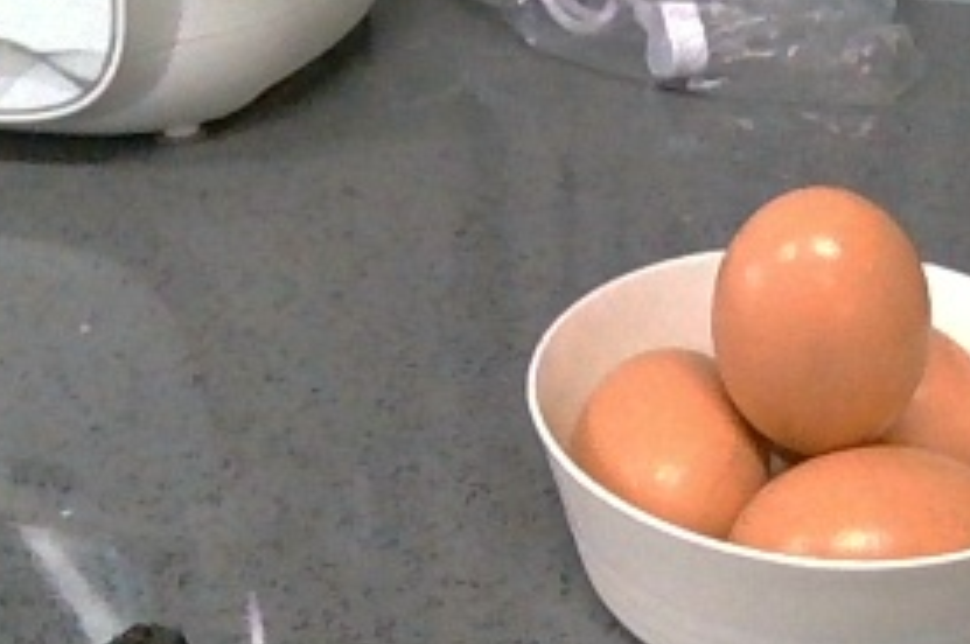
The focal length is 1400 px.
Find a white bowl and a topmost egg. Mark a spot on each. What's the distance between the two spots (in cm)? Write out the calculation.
White bowl: at (779, 624), depth: about 24.3 cm
Topmost egg: at (817, 288), depth: about 25.3 cm
Gap in the image plane: about 6.0 cm
Depth gap = 25.3 - 24.3 = 1.0 cm
Straight-line distance = sqrt(gap in the image plane^2 + depth gap^2) = sqrt(6.0^2 + 1.0^2) = 6.1 cm
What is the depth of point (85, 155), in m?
0.487
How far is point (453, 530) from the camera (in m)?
0.309
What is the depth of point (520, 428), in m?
0.344
